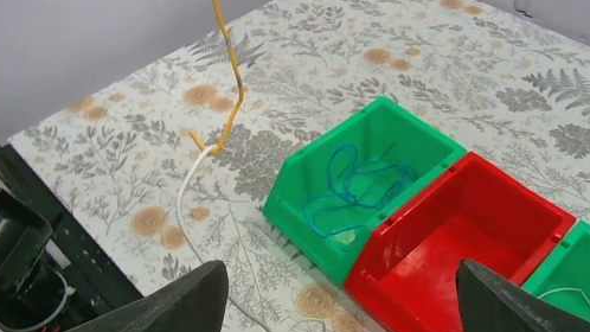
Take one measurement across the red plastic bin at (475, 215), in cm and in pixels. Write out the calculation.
Actual size ~ 18.2 cm
Edges: (388, 329), (514, 180)
Apparent size = sqrt((514 - 388)**2 + (329 - 180)**2) = 195 px
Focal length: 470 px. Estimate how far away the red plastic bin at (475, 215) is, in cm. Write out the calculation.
Depth = focal length * actual size / apparent size = 470 * 18.2 / 195 = 43.9 cm
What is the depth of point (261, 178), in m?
0.551
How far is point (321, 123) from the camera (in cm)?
60.6
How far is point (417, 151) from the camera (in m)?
0.503
